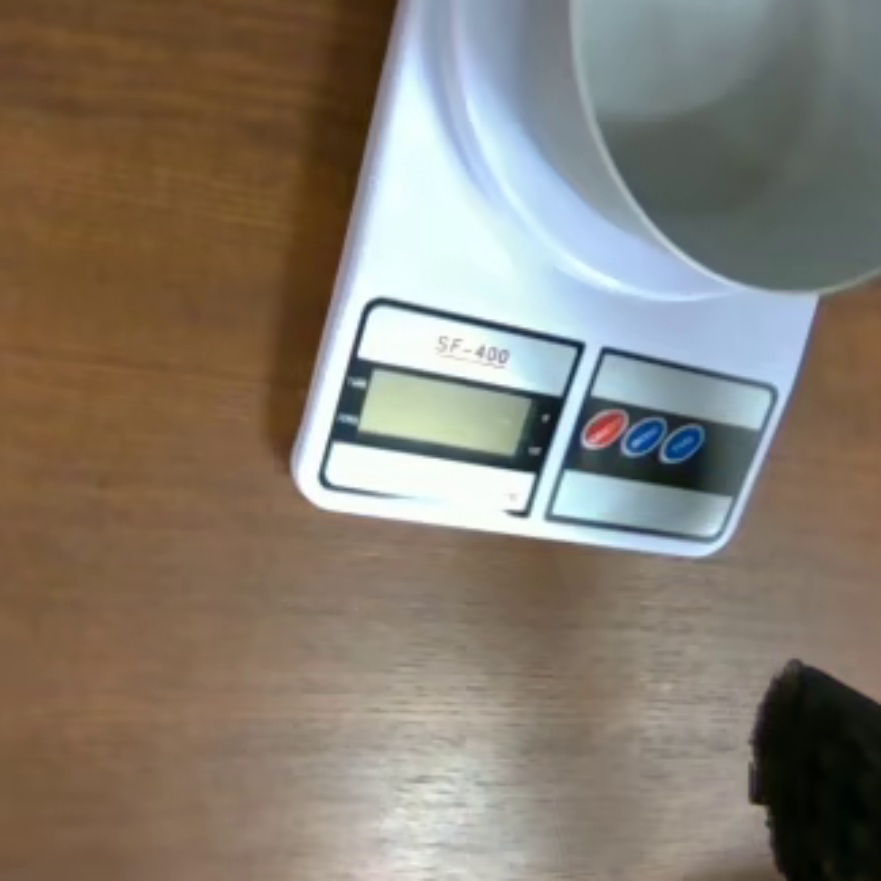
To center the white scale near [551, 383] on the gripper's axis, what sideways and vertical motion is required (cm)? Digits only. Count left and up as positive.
-5.0, -3.8
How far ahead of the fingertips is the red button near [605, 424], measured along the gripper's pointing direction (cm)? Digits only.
16.5
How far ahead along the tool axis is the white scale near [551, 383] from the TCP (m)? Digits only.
0.161
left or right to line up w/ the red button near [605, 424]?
right
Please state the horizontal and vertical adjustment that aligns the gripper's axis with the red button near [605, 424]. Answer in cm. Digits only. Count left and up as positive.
-6.8, -5.3
